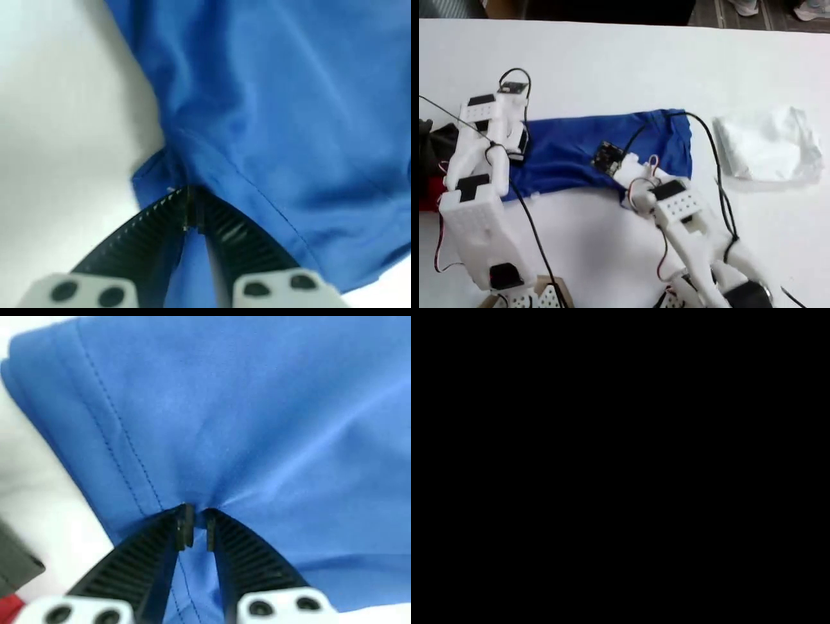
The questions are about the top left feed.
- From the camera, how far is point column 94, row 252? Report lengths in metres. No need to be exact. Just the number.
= 0.09
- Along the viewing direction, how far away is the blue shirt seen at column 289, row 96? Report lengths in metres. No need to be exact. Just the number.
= 0.14
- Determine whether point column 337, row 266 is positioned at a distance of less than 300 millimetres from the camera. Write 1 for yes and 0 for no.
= 1
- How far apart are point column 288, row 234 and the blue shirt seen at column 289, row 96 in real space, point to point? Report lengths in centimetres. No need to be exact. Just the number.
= 7
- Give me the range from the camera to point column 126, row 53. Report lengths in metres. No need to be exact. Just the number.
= 0.13
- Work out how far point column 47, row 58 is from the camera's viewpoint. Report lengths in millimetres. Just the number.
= 126
